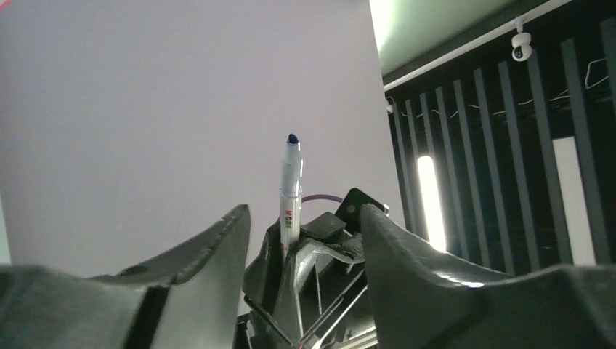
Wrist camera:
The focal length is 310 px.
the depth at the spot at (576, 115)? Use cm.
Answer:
141.1 cm from the camera.
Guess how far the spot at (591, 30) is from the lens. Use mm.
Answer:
Approximately 1322 mm.
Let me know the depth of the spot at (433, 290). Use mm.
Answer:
It's 59 mm away.
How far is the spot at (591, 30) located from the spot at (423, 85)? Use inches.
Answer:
I'd say 36.9 in.
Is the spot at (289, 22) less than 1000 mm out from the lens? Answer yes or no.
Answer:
Yes.
